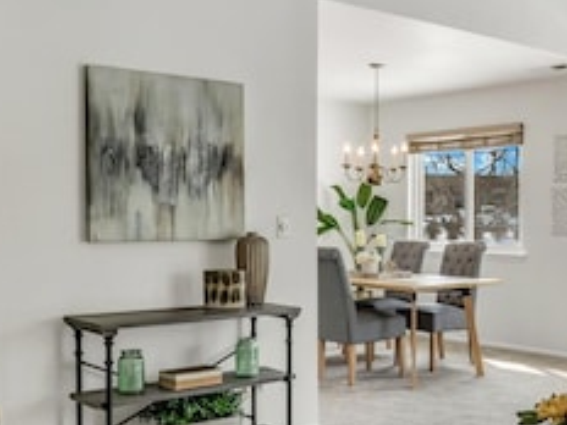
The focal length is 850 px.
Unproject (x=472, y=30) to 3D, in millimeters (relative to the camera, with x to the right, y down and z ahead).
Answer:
(1201, -1152, 5258)

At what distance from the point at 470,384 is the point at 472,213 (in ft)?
8.23

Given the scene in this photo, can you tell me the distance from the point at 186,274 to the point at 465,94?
4.29 metres

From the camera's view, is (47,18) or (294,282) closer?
(47,18)

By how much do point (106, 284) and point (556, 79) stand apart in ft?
14.3

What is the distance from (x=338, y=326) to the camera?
583cm

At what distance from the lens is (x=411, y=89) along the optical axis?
775 cm

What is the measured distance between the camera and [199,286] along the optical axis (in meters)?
4.39

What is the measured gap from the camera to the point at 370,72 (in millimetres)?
6904

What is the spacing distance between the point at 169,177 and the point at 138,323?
2.53 ft

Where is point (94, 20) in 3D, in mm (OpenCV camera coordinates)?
(-827, -864, 4052)

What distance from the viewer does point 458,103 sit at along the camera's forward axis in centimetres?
789

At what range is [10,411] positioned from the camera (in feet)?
12.8

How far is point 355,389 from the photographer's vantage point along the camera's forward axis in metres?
5.72

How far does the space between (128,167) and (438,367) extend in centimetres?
327

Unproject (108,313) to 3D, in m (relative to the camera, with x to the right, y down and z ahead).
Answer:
(-0.78, 0.47, 4.10)

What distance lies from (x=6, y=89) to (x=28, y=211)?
0.52 metres

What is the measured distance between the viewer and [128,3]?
163 inches

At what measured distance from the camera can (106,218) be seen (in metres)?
4.07
